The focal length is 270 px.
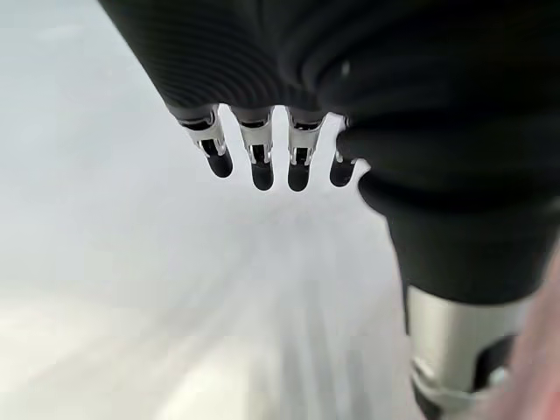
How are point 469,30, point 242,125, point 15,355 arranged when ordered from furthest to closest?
point 15,355 → point 242,125 → point 469,30

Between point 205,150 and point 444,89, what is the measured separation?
0.408 feet

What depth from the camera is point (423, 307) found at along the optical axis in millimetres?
79

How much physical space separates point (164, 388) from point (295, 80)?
208mm

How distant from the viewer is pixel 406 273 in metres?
0.078

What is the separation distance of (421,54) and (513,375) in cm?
31.1

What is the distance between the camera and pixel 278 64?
0.212 ft

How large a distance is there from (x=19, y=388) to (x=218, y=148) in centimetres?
20.5

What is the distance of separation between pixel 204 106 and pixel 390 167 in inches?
2.76

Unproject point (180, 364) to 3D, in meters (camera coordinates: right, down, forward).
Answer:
(-0.076, 0.100, 0.199)

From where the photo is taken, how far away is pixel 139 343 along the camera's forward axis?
20.2 centimetres

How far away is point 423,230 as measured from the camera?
0.061m

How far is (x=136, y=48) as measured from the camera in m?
0.072

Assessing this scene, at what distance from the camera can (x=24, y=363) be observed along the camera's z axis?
184 millimetres

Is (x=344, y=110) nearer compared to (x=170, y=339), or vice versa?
(x=344, y=110)

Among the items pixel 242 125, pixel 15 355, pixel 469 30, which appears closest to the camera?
pixel 469 30

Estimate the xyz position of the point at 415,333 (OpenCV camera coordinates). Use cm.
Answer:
(4.3, 3.5, 9.1)

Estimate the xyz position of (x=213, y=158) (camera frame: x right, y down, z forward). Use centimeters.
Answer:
(-4.1, -3.8, 15.4)

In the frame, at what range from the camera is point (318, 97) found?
65 millimetres

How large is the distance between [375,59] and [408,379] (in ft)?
0.906

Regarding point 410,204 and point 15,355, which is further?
point 15,355

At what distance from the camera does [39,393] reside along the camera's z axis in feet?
0.585

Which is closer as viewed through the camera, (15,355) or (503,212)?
(503,212)
